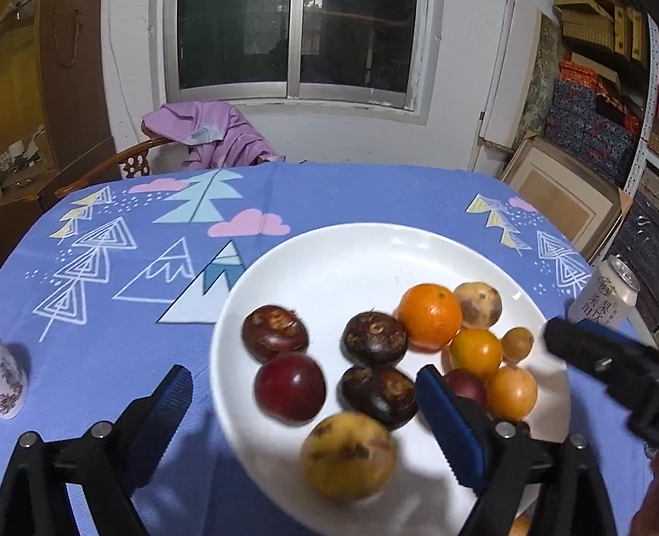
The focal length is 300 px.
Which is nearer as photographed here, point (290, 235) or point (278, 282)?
point (278, 282)

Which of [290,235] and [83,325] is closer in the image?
[83,325]

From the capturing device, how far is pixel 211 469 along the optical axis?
0.13 metres

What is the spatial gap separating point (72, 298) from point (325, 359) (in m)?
0.25

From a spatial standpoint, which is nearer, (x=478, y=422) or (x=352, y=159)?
(x=478, y=422)

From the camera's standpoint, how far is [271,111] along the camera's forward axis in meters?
1.09

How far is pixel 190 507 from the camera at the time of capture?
0.11 metres

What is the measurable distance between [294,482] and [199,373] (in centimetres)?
10.0

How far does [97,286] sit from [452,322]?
309 mm

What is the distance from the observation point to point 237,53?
3.221 ft

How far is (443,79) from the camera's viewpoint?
103.3cm

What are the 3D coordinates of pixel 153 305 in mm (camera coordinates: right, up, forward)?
(-146, -30, 214)

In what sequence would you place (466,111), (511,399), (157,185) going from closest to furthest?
(511,399) → (157,185) → (466,111)

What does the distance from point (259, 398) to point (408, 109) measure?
4.610 feet

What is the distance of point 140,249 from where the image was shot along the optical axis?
0.869 feet

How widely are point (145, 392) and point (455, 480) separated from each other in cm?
20.6

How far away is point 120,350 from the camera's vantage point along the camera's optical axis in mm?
176

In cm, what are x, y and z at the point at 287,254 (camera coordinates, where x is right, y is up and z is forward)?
(-3.3, 1.0, 23.0)

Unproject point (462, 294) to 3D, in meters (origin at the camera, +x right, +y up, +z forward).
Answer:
(0.105, -0.019, 0.214)

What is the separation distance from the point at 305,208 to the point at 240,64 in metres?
1.12

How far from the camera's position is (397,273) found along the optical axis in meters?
0.26

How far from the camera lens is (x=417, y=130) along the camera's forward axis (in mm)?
1187

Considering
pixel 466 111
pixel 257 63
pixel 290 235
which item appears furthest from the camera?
pixel 466 111
